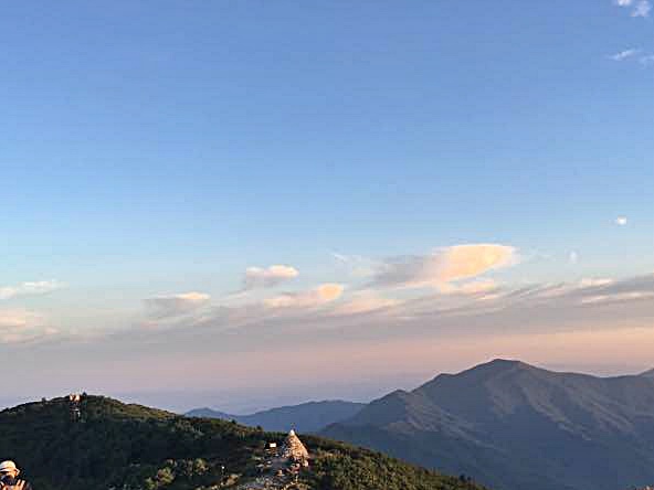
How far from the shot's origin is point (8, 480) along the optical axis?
11.1 m

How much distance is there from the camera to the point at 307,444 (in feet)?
192

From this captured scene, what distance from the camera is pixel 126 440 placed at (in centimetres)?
6205

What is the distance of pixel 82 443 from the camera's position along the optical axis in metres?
65.2

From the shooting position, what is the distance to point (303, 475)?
1662 inches

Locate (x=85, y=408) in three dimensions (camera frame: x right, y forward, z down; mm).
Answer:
(-26869, 79764, 18549)

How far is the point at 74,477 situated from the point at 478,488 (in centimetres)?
3337

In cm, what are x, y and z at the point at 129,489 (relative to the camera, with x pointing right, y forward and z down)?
(-1173, 4227, 1473)

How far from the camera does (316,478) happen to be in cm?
4216

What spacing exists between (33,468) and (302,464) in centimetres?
2971

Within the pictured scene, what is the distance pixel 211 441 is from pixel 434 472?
816 inches

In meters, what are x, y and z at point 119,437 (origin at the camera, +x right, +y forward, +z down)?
(-18.55, 63.90, 17.51)

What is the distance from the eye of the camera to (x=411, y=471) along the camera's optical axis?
188 feet

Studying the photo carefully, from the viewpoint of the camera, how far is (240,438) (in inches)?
2233

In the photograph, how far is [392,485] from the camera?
46338 millimetres
